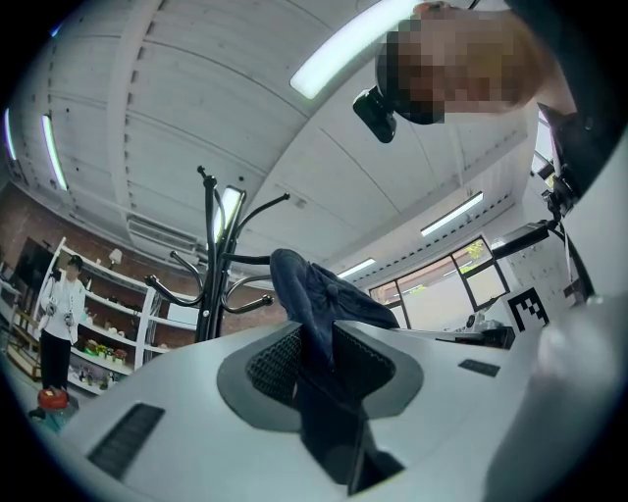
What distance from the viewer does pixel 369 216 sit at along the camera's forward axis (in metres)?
2.235

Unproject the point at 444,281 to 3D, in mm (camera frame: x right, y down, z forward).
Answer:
(3348, 843, 3136)

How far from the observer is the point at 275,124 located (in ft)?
3.590

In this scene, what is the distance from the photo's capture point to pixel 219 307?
0.261m

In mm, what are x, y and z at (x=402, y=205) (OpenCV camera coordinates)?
(1335, -690, 2074)

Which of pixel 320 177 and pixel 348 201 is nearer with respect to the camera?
pixel 320 177

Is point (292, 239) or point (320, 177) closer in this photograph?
point (320, 177)

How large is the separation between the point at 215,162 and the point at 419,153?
2.310m

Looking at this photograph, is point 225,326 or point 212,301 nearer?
point 212,301

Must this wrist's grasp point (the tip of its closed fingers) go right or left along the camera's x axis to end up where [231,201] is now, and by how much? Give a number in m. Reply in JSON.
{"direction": "left", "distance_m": 0.854}

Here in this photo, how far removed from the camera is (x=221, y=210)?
37.1 centimetres

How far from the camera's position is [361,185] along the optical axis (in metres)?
1.755

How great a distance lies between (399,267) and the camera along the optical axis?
150.32 inches

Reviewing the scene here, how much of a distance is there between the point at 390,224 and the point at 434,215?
95.2cm

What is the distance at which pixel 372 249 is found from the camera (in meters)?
3.148

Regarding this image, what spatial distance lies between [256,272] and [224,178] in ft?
8.086

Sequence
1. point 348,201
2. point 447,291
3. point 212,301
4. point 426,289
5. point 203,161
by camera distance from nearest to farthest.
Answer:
point 212,301
point 203,161
point 348,201
point 447,291
point 426,289

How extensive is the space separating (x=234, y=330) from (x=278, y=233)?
214.1cm

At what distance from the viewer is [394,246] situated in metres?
3.151

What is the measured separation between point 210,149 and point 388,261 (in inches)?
165.58

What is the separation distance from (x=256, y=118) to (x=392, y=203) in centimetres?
202.1

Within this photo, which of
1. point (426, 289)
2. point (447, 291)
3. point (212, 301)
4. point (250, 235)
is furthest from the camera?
point (426, 289)

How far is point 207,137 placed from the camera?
105.6 centimetres

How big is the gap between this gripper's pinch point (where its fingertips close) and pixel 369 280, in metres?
4.686

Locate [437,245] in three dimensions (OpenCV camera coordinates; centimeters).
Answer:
(309.1, -10.6, 321.5)

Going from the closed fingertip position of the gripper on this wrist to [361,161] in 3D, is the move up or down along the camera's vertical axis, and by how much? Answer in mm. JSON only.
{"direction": "up", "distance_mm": 1039}

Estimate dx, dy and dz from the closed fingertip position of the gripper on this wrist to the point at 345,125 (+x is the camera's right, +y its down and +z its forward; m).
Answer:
(0.267, -1.226, 1.043)
